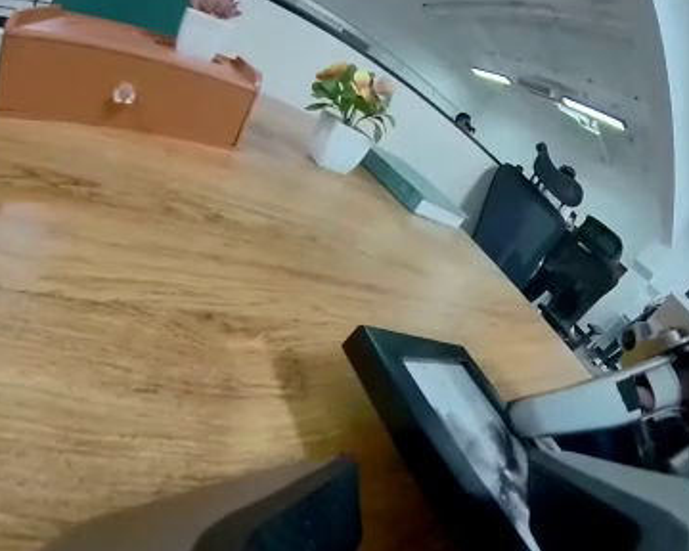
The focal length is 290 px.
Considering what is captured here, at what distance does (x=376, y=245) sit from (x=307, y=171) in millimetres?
148

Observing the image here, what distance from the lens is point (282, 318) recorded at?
0.160 meters

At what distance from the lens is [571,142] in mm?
3645

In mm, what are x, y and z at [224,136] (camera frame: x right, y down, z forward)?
(-127, -141, 296)

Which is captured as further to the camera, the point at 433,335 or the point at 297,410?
the point at 433,335

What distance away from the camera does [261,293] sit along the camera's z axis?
0.167 meters

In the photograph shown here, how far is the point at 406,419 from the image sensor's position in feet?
0.348

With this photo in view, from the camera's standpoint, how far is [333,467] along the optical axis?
2.91 inches

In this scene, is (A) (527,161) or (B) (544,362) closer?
(B) (544,362)

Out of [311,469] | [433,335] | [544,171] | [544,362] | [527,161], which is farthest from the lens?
[527,161]

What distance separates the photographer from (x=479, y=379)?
0.520 feet

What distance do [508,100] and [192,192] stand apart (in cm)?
628.6

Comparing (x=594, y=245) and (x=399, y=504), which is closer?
(x=399, y=504)

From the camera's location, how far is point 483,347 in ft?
0.764

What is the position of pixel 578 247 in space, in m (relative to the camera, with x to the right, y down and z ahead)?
(1.291, -0.200, 1.279)

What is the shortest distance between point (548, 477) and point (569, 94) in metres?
5.458

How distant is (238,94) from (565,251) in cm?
174.6

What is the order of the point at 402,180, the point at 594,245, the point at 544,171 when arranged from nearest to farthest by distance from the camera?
the point at 402,180
the point at 544,171
the point at 594,245

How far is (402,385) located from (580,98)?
5.315 meters

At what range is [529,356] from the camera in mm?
265

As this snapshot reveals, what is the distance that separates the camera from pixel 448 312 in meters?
0.256

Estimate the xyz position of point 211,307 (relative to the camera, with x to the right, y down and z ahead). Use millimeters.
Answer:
(-65, 14, 145)

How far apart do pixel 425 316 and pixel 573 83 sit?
5128mm
